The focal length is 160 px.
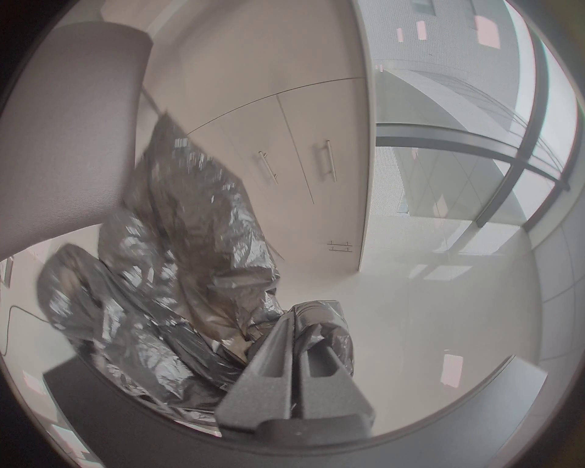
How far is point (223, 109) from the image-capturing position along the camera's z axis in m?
0.382

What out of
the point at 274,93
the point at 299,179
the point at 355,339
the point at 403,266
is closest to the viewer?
the point at 274,93

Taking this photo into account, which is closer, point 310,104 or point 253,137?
point 310,104

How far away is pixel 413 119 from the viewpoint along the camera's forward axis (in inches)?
24.50

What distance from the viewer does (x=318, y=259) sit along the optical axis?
123.8cm

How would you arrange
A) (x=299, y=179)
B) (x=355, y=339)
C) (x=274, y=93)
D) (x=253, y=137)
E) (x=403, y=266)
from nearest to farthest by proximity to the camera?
1. (x=274, y=93)
2. (x=253, y=137)
3. (x=299, y=179)
4. (x=355, y=339)
5. (x=403, y=266)

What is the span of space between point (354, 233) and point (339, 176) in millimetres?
369

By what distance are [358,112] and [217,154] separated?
52.1cm

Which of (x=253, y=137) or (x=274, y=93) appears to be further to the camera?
(x=253, y=137)

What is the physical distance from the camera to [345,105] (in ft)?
1.014

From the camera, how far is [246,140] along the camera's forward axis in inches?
18.59

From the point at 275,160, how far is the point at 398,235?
4.201 feet

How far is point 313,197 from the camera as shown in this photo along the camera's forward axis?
642 mm

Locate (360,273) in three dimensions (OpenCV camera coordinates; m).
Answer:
(0.555, 0.319, 1.206)

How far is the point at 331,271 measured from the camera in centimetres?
130.0

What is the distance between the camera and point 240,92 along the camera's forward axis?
0.330 m

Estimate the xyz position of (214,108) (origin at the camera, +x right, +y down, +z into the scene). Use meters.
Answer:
(-0.246, -0.395, 0.380)

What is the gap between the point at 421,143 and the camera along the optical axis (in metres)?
0.629

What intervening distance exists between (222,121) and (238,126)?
0.192ft

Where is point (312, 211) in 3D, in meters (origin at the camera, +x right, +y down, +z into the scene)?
(0.095, -0.107, 0.727)

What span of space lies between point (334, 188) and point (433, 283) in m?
1.171

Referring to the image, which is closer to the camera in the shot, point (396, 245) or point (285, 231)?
point (285, 231)

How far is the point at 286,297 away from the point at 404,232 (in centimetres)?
121.2
